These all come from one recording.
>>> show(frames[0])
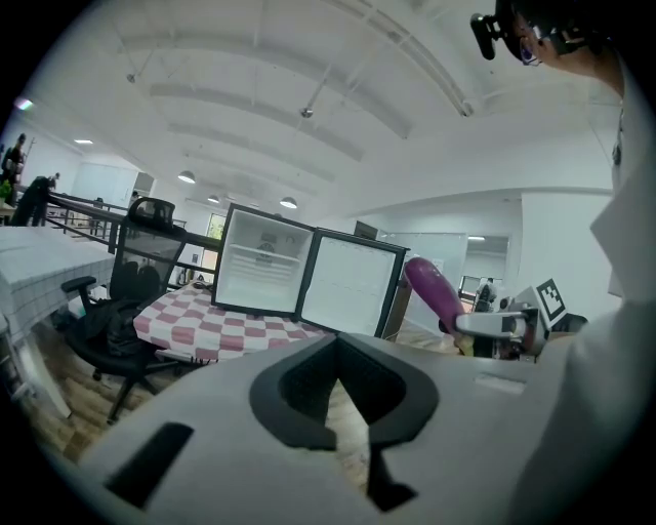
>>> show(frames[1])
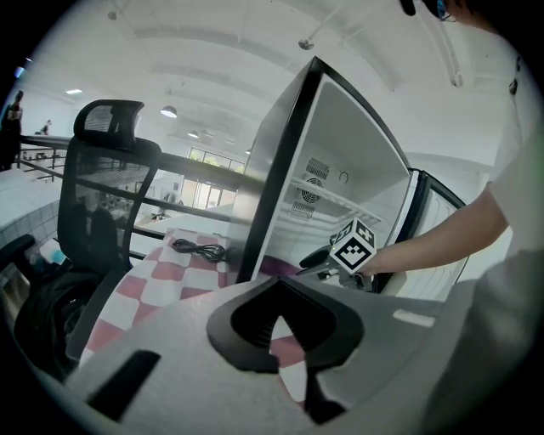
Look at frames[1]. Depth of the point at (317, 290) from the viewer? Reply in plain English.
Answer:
Looks like 0.08 m.
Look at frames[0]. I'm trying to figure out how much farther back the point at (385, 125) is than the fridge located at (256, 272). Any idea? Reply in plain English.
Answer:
1.20 m, approximately.
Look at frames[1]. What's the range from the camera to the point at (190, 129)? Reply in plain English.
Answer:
Roughly 3.50 m.
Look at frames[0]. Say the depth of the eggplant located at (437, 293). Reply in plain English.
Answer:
0.19 m from the camera.
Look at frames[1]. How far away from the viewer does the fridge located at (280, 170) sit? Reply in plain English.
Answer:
Roughly 0.15 m.
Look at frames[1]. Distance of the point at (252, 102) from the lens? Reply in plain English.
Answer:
That's 2.98 m.
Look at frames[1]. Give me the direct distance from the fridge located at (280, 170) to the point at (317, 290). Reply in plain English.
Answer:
Just about 0.13 m.
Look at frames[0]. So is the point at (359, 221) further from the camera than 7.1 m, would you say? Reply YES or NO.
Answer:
NO.
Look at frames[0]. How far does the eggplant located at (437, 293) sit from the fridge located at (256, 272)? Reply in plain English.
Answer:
Just about 0.89 m.
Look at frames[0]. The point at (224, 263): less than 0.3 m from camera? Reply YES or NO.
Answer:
NO.
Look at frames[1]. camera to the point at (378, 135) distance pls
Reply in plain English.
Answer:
0.19 m or so.
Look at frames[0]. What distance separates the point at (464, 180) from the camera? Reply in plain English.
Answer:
Roughly 1.37 m from the viewpoint.
